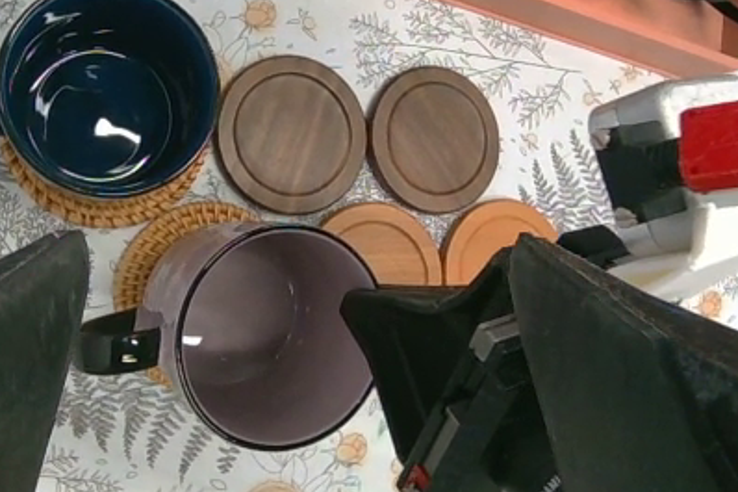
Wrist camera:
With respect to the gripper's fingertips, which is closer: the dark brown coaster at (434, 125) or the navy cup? the navy cup
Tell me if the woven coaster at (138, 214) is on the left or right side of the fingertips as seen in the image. left
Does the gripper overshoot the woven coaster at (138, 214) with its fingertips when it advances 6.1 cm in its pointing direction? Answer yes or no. no
